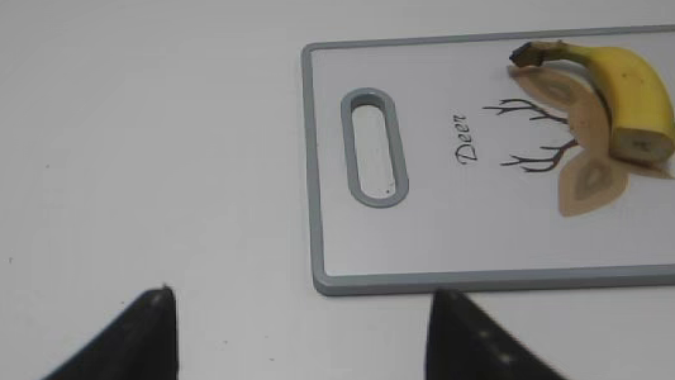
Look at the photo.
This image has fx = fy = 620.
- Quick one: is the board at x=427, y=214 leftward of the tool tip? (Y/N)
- N
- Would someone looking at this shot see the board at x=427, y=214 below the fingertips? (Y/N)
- N.
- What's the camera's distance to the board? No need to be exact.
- The board sits about 40 cm away.
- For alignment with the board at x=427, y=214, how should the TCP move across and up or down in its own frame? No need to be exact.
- It's 8 cm to the right and 9 cm down in the gripper's frame.
